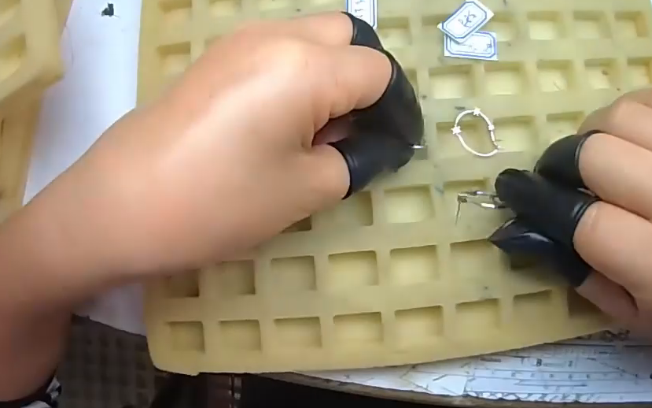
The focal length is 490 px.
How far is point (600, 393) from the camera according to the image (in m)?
0.20

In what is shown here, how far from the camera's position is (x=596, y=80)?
20.1cm

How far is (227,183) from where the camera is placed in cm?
12.6

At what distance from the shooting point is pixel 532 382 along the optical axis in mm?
201

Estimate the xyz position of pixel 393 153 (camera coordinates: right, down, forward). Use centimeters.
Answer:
(2.5, -1.9, 18.0)

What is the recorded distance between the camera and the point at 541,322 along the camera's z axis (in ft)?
0.61

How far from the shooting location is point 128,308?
0.722ft

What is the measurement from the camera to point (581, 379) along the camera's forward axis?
0.20m

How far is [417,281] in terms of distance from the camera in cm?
19.5

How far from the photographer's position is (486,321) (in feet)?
0.62
